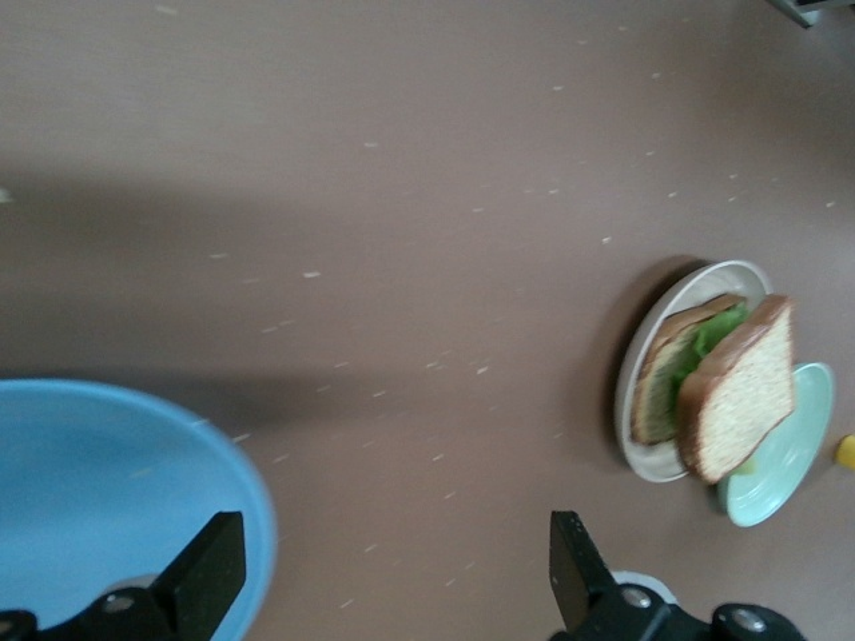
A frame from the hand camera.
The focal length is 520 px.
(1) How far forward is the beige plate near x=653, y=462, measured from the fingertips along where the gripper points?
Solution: 11.3 in.
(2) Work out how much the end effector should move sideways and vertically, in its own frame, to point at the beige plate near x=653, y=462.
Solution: Right by 8.1 in and down by 3.3 in.
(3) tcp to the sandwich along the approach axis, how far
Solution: 8.1 in.
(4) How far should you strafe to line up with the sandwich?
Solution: Right by 8.8 in.
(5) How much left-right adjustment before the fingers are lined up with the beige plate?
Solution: Right by 8.1 in.
